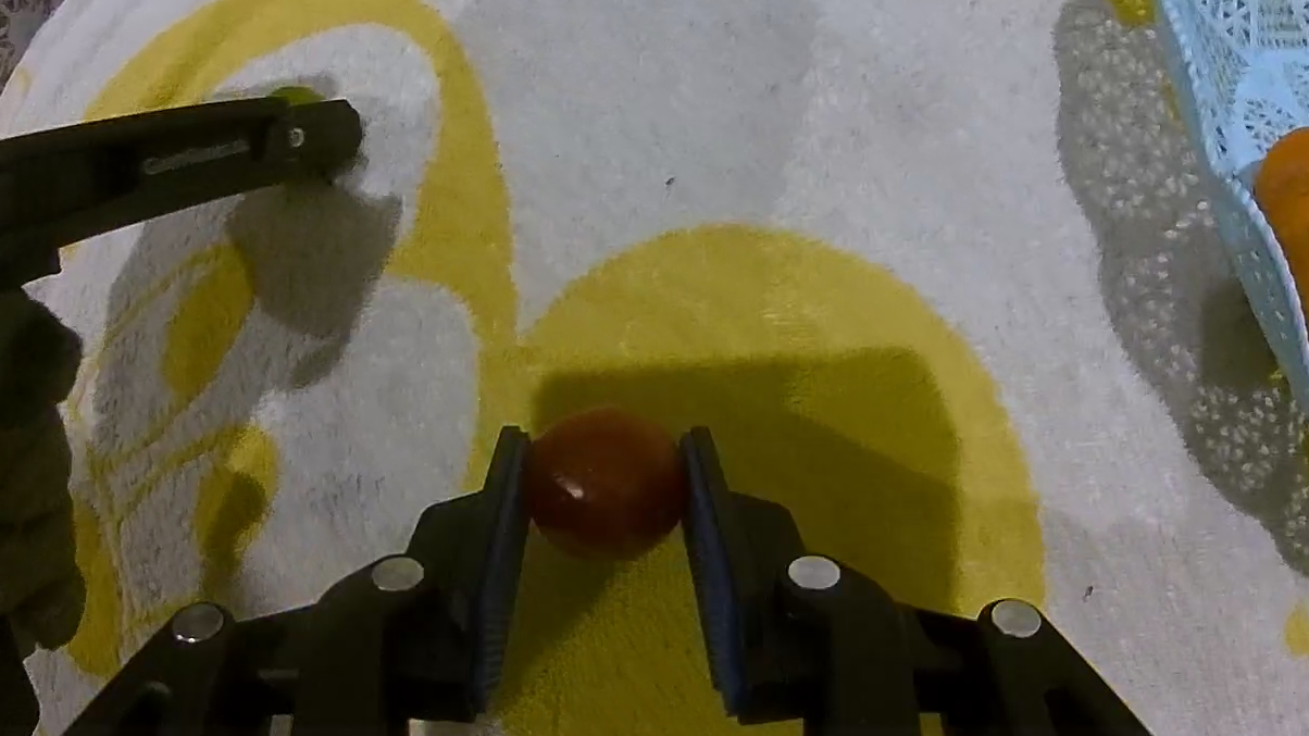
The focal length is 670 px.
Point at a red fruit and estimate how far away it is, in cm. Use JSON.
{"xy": [603, 479], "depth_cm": 10.5}
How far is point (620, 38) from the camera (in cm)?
18.4
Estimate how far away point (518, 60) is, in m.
0.193
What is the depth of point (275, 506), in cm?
16.9
